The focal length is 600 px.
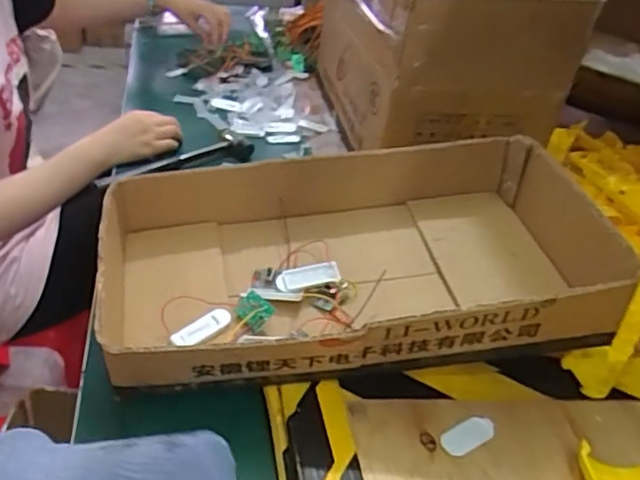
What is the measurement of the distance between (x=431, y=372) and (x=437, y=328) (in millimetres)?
80

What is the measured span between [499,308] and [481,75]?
0.333m

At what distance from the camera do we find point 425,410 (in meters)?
0.521

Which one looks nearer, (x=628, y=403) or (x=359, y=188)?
(x=628, y=403)

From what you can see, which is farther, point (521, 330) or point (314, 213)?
point (314, 213)

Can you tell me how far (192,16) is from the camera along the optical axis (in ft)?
3.608

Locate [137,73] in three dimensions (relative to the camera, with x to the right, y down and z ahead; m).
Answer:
(-0.356, -0.326, 1.118)

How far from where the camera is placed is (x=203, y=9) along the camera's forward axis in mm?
1078

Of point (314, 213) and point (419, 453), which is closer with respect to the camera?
point (419, 453)

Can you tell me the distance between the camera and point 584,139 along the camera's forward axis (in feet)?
3.211

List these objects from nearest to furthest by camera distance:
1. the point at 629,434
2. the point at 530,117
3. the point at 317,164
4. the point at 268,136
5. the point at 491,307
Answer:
the point at 491,307, the point at 629,434, the point at 317,164, the point at 530,117, the point at 268,136

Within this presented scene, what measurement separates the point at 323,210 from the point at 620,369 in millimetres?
297

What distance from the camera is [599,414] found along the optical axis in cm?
55.5

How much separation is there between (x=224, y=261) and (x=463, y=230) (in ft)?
0.786

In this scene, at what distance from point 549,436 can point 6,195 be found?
60.9cm

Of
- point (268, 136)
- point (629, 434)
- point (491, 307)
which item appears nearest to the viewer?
point (491, 307)

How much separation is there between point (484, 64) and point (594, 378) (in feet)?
1.125

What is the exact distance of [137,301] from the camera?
0.597 m

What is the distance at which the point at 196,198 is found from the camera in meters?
0.618

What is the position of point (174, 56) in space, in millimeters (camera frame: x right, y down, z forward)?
(-286, -362, 1137)

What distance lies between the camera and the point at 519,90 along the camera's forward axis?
0.732 m

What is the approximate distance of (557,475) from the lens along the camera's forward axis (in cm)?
49.7

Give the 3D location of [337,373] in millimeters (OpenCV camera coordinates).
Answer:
(9, 106, 502)
